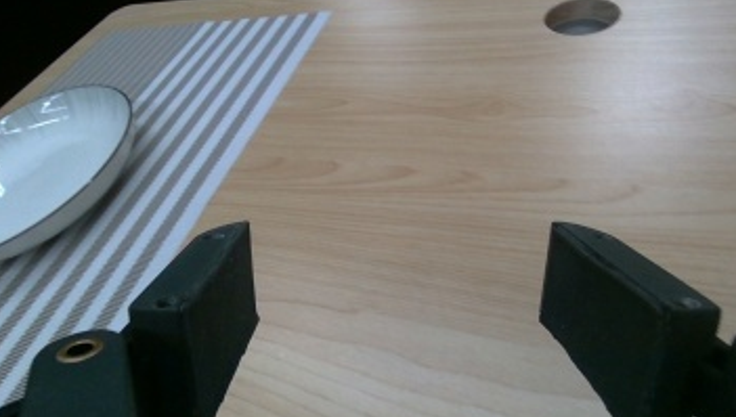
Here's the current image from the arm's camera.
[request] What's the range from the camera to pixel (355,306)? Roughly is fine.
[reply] 0.22 metres
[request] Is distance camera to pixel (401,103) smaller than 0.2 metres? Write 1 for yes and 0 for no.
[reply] 0
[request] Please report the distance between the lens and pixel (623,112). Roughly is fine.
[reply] 0.26 metres
